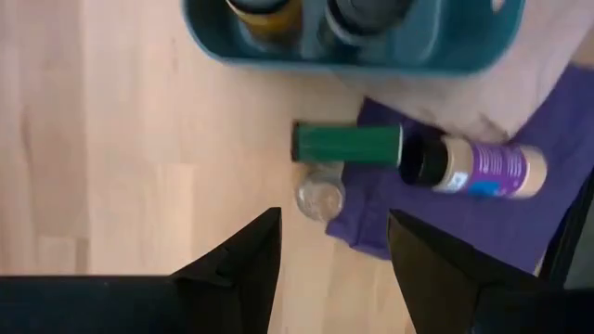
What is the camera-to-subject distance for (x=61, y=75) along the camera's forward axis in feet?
0.823

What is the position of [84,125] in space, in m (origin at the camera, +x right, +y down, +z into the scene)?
(-0.189, -0.039, 0.261)

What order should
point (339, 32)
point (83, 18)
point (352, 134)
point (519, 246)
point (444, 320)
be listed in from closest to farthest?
point (444, 320)
point (339, 32)
point (352, 134)
point (83, 18)
point (519, 246)

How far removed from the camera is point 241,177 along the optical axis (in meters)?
0.281

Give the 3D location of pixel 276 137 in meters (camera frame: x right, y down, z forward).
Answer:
(-0.021, -0.030, 0.275)

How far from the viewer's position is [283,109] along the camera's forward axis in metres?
0.270

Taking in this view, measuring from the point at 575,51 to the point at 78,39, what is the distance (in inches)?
16.75

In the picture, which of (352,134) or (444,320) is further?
(352,134)

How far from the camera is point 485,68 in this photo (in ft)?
0.600

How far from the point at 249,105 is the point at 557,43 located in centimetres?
26.9

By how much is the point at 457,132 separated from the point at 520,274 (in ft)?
0.759

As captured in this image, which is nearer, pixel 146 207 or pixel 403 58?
pixel 403 58

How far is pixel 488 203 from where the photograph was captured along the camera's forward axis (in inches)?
11.65

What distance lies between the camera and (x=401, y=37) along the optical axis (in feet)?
0.824

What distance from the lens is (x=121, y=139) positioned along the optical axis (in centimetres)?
26.6

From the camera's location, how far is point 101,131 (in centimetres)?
26.3

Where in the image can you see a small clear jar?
(320,196)

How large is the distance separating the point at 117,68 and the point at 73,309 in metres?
0.271
